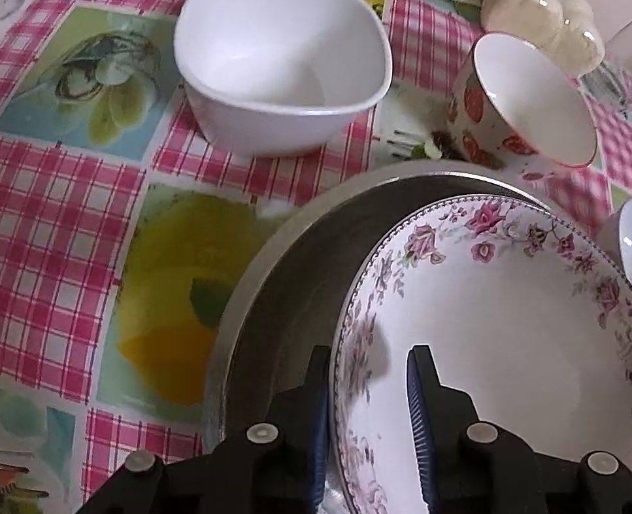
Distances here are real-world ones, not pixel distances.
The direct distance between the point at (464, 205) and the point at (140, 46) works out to 0.227 m.
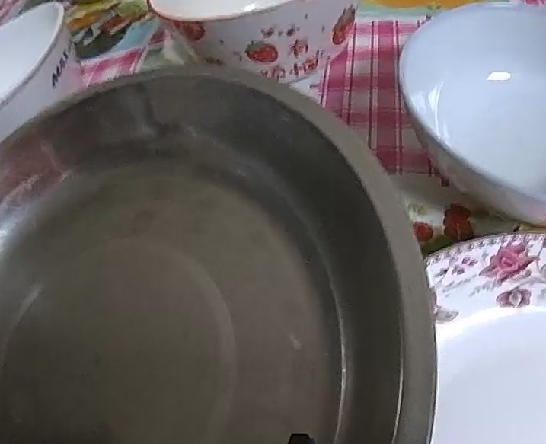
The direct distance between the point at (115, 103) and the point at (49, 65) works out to 0.082 m.
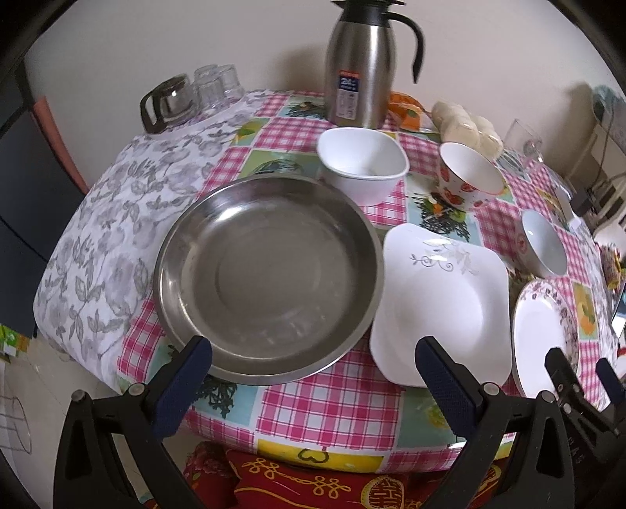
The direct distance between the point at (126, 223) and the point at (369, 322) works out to 0.369 m.
